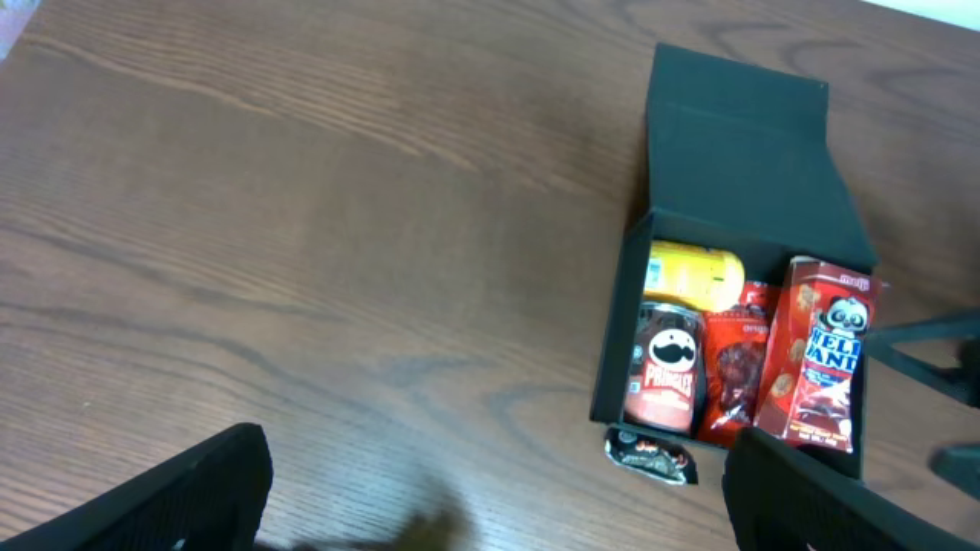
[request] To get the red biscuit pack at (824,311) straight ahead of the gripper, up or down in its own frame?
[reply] Move the gripper down.
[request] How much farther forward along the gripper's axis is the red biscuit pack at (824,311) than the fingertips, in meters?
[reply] 0.276m more.
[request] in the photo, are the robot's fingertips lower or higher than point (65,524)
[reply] In the photo, the robot's fingertips appear higher than point (65,524).
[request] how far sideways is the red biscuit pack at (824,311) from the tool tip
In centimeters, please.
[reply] Approximately 26.9cm to the right.
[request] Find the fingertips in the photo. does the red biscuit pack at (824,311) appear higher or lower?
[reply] The red biscuit pack at (824,311) is higher in the photo.
